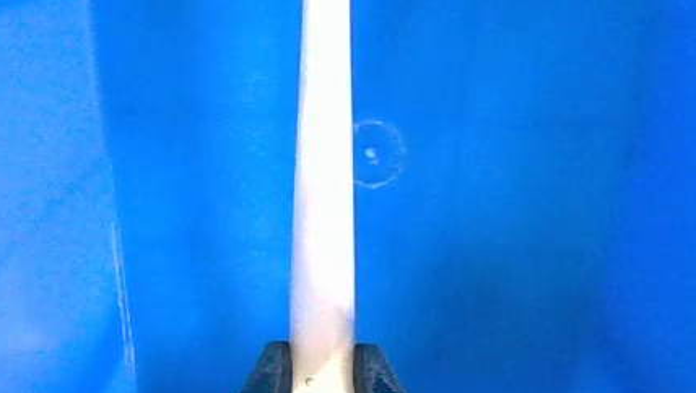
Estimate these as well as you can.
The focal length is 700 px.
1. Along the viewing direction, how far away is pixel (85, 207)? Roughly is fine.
16 cm
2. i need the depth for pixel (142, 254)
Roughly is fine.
18 cm
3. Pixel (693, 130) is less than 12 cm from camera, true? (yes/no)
no
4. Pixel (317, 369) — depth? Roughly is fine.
12 cm
